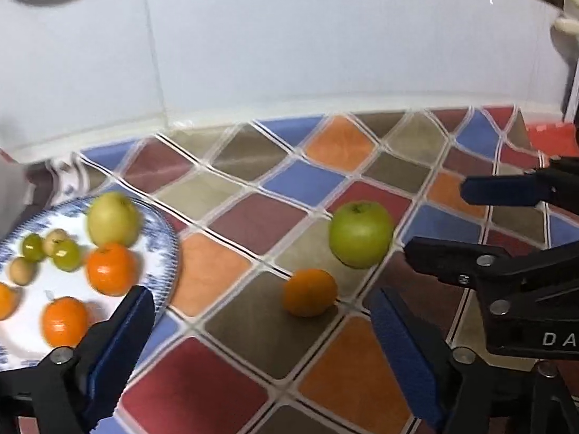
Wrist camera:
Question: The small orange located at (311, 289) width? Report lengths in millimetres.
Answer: My estimate is 35 mm.

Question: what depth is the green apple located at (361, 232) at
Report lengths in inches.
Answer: Roughly 8.6 in from the viewpoint.

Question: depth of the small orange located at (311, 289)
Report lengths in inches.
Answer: The small orange located at (311, 289) sits about 7.8 in away.

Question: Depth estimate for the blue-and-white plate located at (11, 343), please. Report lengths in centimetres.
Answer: The blue-and-white plate located at (11, 343) sits about 18.0 cm away.

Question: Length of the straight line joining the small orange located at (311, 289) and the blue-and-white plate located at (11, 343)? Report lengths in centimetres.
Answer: Roughly 23.4 cm.

